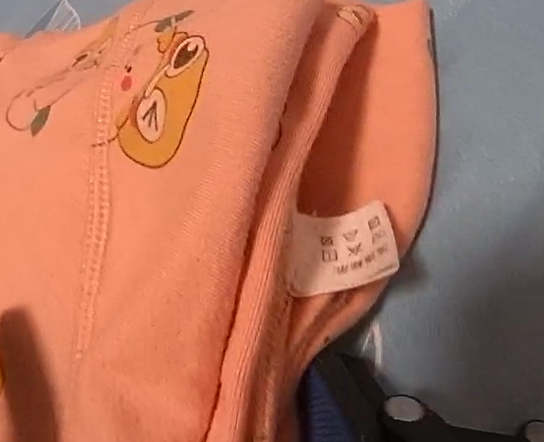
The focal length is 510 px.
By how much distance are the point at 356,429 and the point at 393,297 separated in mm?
37

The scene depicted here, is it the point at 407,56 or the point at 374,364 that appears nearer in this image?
the point at 374,364

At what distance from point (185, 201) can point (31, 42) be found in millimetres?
132

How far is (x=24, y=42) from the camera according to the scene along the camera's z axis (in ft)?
0.604

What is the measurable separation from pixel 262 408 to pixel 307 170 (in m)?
0.053

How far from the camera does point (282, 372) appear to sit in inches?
3.77

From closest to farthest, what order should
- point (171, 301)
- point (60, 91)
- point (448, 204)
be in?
point (171, 301) → point (448, 204) → point (60, 91)

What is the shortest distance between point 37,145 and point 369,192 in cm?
9.0

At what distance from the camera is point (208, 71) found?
10.6 centimetres

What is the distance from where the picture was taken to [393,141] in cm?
12.2

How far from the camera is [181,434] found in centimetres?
8.5

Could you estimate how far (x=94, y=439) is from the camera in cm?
8.4

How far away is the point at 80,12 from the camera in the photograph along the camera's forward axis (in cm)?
23.0

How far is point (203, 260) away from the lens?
9.2cm

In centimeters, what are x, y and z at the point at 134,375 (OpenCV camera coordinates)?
(-2.4, 2.9, 8.8)

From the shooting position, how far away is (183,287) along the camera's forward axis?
9.1cm

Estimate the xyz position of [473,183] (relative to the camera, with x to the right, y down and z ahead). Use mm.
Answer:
(47, -8, 113)

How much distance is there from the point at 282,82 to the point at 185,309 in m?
0.049

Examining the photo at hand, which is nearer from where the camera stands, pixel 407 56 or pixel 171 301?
pixel 171 301

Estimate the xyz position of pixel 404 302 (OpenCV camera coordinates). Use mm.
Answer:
(29, 18, 108)

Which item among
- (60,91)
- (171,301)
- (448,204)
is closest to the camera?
(171,301)
